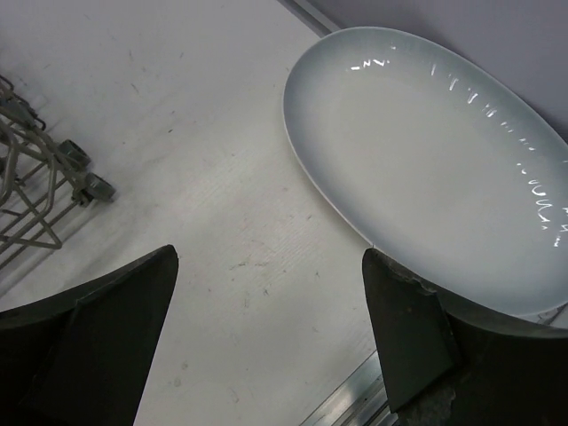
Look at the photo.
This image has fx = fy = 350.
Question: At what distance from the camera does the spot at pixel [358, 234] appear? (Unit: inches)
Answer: 13.1

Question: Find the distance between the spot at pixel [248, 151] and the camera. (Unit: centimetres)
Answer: 35.6

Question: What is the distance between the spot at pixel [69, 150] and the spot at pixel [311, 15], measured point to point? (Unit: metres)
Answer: 0.300

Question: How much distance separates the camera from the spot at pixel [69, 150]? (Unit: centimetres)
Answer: 33.5

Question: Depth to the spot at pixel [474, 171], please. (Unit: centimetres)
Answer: 33.0

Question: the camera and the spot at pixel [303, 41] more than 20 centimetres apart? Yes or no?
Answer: Yes

